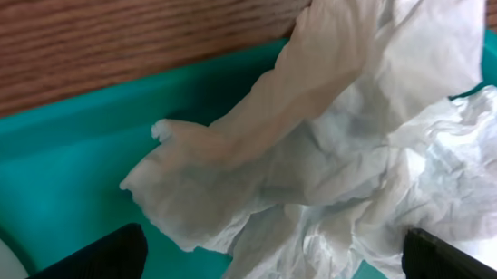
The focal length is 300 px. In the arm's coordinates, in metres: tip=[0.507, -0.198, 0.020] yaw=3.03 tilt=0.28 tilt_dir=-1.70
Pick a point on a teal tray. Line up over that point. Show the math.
Teal tray: at (63, 149)
Spot straight below the gripper: (273, 239)
Error right in the picture ≈ -0.077 m
Error up in the picture ≈ 0.026 m
Picture right, in the arm's axes = (cos(yaw), sin(yaw)) = (cos(3.03), sin(3.03)) = (-0.994, 0.111)
Picture up, in the arm's axes = (-sin(yaw), cos(yaw)) = (-0.111, -0.994)
Move = error right × picture right + error up × picture up = -0.077 × (-0.994, 0.111) + 0.026 × (-0.111, -0.994) = (0.074, -0.034) m
Goal = tip + move = (0.507, -0.198) + (0.074, -0.034) = (0.581, -0.232) m
Length of the move = √(0.074² + (-0.034)²) = 0.081 m
Lined up before moving (within 0.02 m)? 0.081 ≥ 0.02, so no
